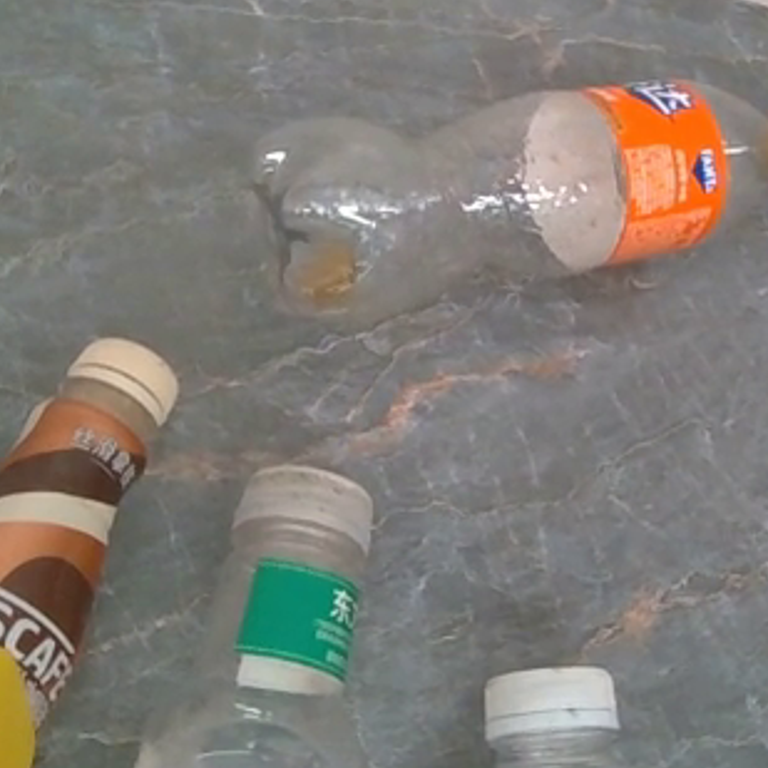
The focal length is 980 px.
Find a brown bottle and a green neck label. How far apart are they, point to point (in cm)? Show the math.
Brown bottle: at (1, 567), depth ~ 24.0 cm
Green neck label: at (299, 617), depth ~ 26.3 cm
Offset across the image ~ 7.2 cm
Depth offset = 26.3 - 24.0 = 2.3 cm
Total distance = sqrt(offset across the image**2 + depth offset**2) = sqrt(7.2**2 + 2.3**2) = 7.6 cm
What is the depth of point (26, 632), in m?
0.24
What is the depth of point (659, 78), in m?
0.48
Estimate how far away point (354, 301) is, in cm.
33.5
